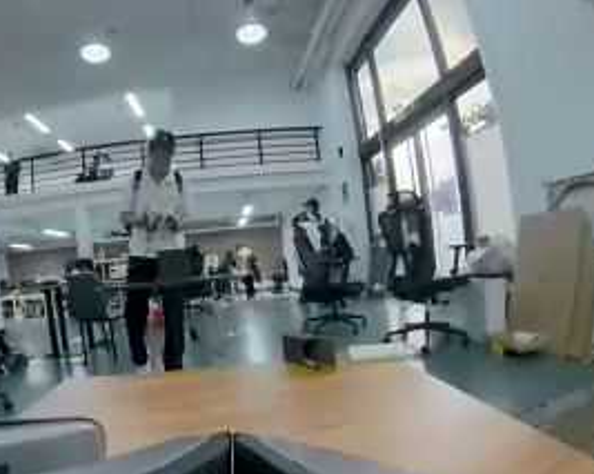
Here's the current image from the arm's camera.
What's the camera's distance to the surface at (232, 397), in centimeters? ~70.3 cm
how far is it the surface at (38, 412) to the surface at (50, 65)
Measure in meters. ~7.064 m
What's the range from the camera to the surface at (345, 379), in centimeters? ~78.5 cm
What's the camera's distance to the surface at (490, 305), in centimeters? ~235.0 cm
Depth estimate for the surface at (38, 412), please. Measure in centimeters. ~56.4 cm
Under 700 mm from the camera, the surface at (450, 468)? yes
